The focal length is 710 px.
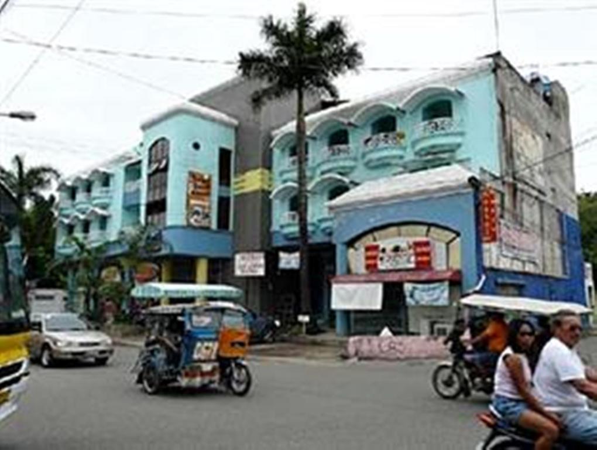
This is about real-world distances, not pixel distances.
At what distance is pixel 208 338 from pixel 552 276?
23.2 metres

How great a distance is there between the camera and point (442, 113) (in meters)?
30.5

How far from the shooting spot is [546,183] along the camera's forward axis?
33656 mm

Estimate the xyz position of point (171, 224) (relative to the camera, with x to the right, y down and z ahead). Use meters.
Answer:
(-6.62, -0.05, 37.06)

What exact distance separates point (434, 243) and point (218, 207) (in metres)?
15.6

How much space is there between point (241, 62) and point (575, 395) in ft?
88.3

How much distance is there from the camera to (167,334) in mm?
14281

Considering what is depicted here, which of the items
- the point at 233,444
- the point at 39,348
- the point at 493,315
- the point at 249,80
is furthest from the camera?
the point at 249,80

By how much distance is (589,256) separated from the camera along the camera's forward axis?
162ft

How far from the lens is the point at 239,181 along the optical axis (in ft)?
129

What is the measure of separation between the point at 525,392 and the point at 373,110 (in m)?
27.4

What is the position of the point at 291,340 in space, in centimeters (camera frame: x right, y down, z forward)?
(-31, 490, 3033)

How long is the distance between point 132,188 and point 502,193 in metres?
23.4

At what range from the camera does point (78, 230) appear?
48.9 meters

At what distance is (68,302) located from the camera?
1778 inches

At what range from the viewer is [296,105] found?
3825 cm

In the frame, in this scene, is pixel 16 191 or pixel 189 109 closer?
pixel 189 109

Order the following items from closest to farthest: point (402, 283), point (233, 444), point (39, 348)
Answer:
point (233, 444), point (39, 348), point (402, 283)

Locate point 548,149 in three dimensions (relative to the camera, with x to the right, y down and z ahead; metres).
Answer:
(12.37, -3.75, 35.22)

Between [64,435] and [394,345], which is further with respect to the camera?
[394,345]

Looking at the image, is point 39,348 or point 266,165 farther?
point 266,165

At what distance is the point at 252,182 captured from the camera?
126 ft

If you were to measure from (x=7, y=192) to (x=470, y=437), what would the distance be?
6.36 metres
